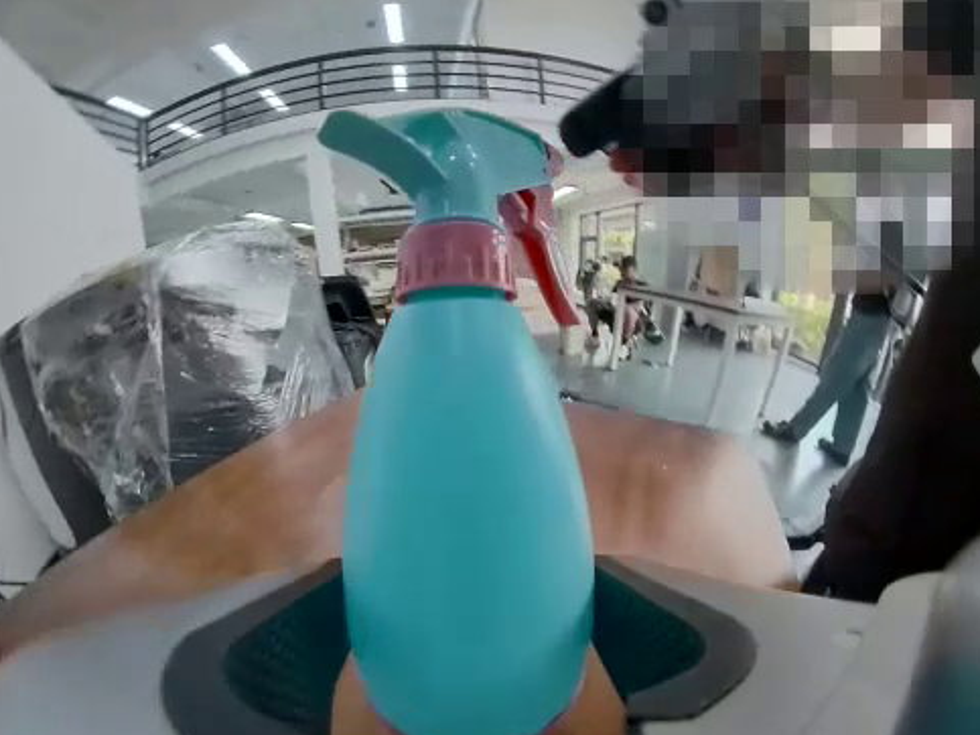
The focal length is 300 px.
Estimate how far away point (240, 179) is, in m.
2.477
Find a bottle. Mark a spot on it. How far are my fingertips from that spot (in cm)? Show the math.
Where the fingertips would meet: at (492, 551), depth ≈ 11.0 cm
Bottle: at (465, 535), depth ≈ 5.3 cm
Ahead = object depth − fingertip depth = 5.3 − 11.0 = -5.7 cm
Right of the fingertips ≈ -0.9 cm
Down from the fingertips ≈ -3.1 cm
Total distance = √(ahead² + right² + down²) = √((-5.7)² + (-0.9)² + (-3.1)²) = 6.6 cm
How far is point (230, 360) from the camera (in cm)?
41.3
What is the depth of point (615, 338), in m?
2.448
